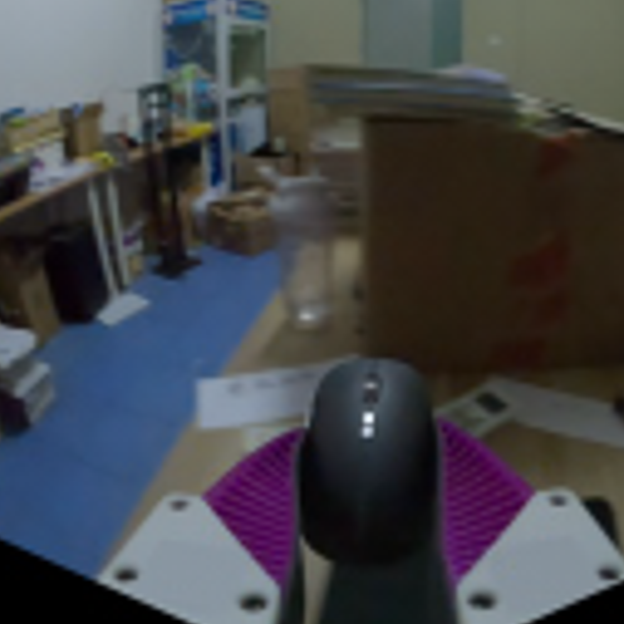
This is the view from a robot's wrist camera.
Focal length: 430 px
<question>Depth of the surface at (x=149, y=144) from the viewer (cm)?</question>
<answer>That's 230.7 cm.</answer>
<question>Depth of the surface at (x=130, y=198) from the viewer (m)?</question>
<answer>Depth: 2.724 m.</answer>
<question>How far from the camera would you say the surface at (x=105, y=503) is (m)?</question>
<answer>Looks like 1.141 m.</answer>
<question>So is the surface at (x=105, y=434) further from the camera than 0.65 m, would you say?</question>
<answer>yep</answer>
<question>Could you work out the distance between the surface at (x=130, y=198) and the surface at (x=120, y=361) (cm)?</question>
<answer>Around 140.5 cm.</answer>
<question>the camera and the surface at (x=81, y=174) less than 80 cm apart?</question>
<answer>nope</answer>
